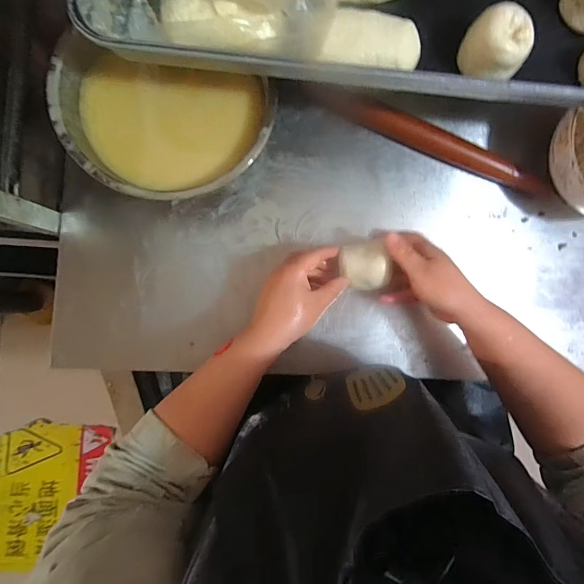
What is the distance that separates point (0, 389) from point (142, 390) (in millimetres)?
1185

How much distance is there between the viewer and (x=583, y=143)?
0.42 meters

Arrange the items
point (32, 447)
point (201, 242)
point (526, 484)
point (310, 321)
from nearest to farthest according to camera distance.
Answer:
1. point (526, 484)
2. point (310, 321)
3. point (201, 242)
4. point (32, 447)

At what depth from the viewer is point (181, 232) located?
448 millimetres

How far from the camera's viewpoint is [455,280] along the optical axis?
348 millimetres

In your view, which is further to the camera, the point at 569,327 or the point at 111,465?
the point at 569,327

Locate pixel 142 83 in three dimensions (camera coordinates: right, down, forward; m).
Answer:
(-0.182, -0.257, 0.446)

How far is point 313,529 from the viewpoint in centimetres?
22.7

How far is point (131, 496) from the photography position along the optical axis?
30.4cm

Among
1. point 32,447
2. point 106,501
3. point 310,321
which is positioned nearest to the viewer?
point 106,501

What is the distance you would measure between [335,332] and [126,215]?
0.29 m

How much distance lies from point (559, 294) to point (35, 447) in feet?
5.04

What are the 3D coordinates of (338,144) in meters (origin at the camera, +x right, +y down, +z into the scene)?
(0.060, -0.188, 0.451)

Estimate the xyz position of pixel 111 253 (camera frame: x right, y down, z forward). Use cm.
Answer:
(-21.6, -4.8, 44.8)

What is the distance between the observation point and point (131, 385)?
0.51 metres

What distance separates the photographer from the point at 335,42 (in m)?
0.32

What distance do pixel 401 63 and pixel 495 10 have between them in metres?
0.09

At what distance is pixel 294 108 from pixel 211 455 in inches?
15.83

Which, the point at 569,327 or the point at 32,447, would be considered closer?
the point at 569,327

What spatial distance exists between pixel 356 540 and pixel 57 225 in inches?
17.61

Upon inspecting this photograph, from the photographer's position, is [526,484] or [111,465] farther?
[111,465]

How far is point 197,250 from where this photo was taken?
44.7 centimetres

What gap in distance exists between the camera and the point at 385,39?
1.054 feet
